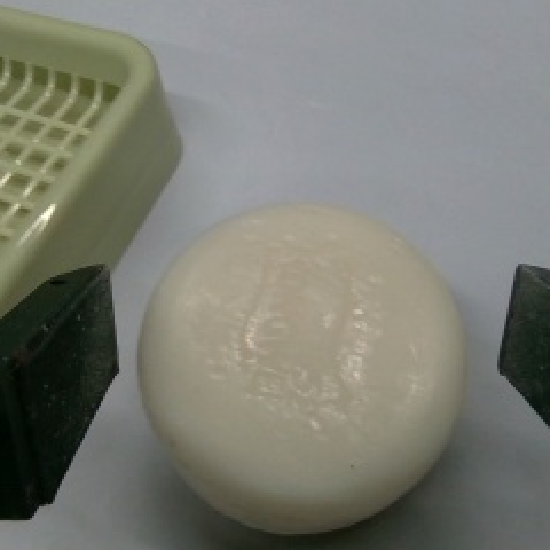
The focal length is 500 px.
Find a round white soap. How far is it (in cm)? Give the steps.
Location: (303, 338)
Endpoints: (188, 252), (416, 481)
Size in pixels = √((416 - 188)² + (481 - 252)²) = 323 px
Physical size ≈ 6.1 cm
Depth = focal length × physical size / size in pixels = 500 × 6.1 / 323 = 9.4 cm
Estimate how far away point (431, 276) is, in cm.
10.2
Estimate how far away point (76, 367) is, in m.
0.08
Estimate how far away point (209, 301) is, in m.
0.10
